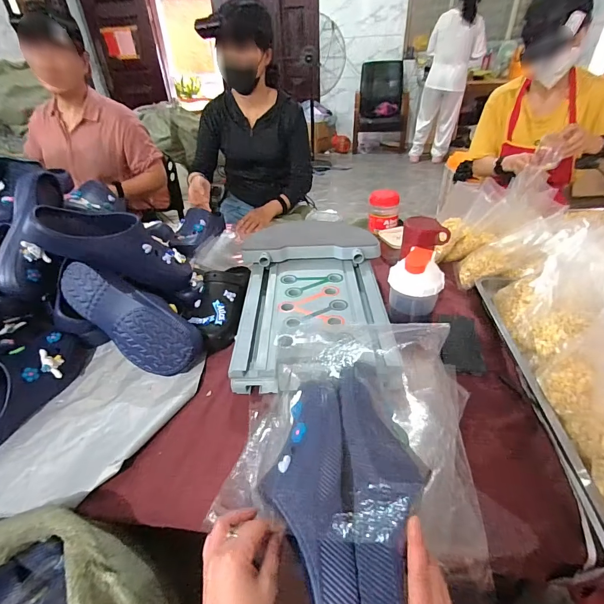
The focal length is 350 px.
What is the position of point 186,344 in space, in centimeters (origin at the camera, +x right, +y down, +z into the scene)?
(-21.9, 8.1, 66.5)

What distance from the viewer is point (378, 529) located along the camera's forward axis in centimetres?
35.3

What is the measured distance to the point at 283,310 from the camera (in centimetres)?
73.5

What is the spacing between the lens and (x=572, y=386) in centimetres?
52.4

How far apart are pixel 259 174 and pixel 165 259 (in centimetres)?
78.9

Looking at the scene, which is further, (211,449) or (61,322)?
(61,322)

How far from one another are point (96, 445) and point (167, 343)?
0.655 ft

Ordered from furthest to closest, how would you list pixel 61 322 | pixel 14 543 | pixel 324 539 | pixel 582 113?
pixel 582 113 > pixel 61 322 > pixel 14 543 > pixel 324 539

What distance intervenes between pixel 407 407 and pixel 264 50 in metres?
1.225

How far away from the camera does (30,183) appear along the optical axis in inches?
29.14

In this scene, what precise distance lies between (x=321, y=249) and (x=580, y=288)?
1.737ft

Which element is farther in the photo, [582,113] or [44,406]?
[582,113]

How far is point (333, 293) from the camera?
2.602 ft

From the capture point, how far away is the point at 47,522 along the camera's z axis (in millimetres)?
429

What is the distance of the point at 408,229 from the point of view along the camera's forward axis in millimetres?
690

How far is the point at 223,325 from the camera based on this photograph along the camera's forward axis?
731mm

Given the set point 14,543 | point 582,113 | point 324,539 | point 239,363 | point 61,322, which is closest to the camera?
point 324,539

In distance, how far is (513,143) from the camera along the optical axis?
50.11 inches

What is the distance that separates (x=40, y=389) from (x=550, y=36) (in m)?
1.579

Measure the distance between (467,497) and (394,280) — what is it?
0.360 m

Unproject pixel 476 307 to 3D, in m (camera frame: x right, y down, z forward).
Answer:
(0.407, 0.012, 0.817)

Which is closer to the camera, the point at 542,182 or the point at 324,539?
the point at 324,539

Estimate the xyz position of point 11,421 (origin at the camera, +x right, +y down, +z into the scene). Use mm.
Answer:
(-489, 200, 591)
